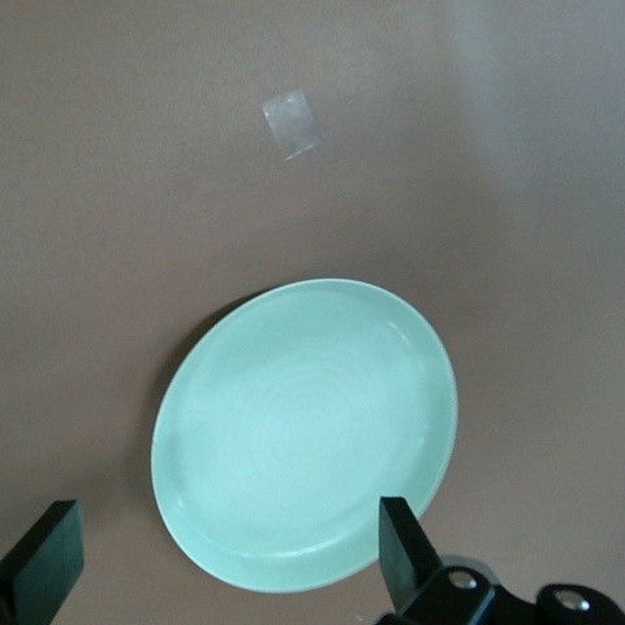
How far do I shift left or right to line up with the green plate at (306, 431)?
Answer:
Right by 35 millimetres
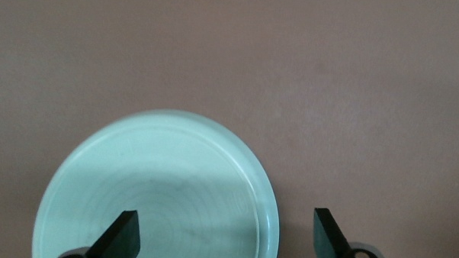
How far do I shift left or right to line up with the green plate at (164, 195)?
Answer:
Left by 48 millimetres
